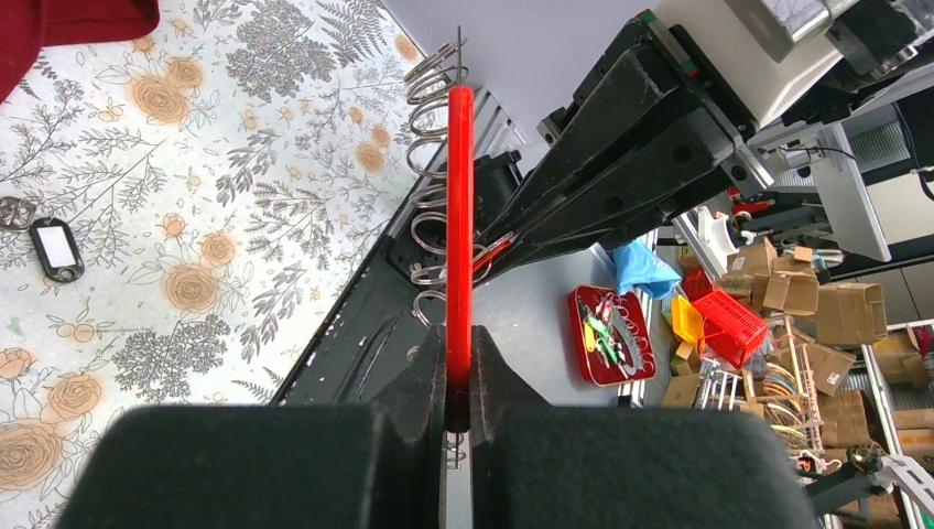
Question: wondering how long the black oblong tag near x=50, y=231 is
[m]
Answer: 0.048 meters

Question: Give the depth of the black oblong tag near x=50, y=231 relative to the camera. [m]
Answer: 0.329 meters

